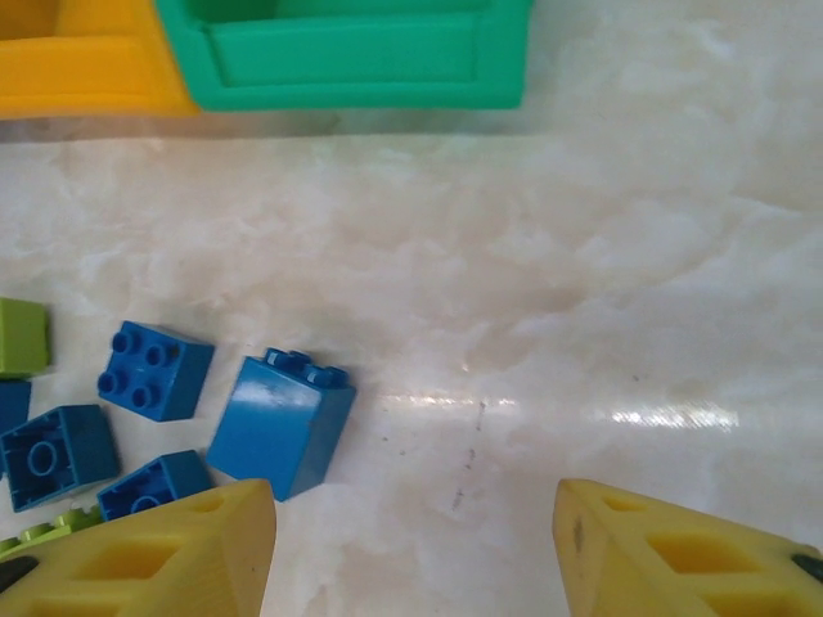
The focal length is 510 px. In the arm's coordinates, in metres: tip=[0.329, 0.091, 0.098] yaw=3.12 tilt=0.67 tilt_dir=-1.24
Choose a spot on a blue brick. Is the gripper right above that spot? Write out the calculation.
Blue brick: pixel (289, 405)
Going straight down, the gripper lands at: (478, 455)
Gap right in the picture: about -0.056 m
Gap up in the picture: about 0.018 m
Picture right, in the arm's axes = (cos(yaw), sin(yaw)) = (cos(3.12), sin(3.12)) = (-1.000, 0.022)
Picture up, in the arm's axes = (-sin(yaw), cos(yaw)) = (-0.022, -1.000)
Move = gap right * picture right + gap up * picture up = -0.056 * (-1.000, 0.022) + 0.018 * (-0.022, -1.000) = (0.056, -0.019) m
New position = tip + move = (0.329, 0.091) + (0.056, -0.019) = (0.385, 0.072) m
Distance to move = sqrt(0.056^2 + (-0.019)^2) = 0.059 m
Lined up (within 0.02 m)? 0.059 >= 0.02, so no
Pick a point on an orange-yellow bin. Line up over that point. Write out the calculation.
Orange-yellow bin: pixel (75, 57)
Going straight down, the gripper lands at: (478, 455)
Gap right in the picture: about -0.142 m
Gap up in the picture: about 0.148 m
Picture right, in the arm's axes = (cos(yaw), sin(yaw)) = (cos(3.12), sin(3.12)) = (-1.000, 0.022)
Picture up, in the arm's axes = (-sin(yaw), cos(yaw)) = (-0.022, -1.000)
Move = gap right * picture right + gap up * picture up = -0.142 * (-1.000, 0.022) + 0.148 * (-0.022, -1.000) = (0.139, -0.151) m
New position = tip + move = (0.329, 0.091) + (0.139, -0.151) = (0.468, -0.060) m
Distance to move = sqrt(0.139^2 + (-0.151)^2) = 0.205 m
Lined up before moving (within 0.02 m)? 0.205 >= 0.02, so no
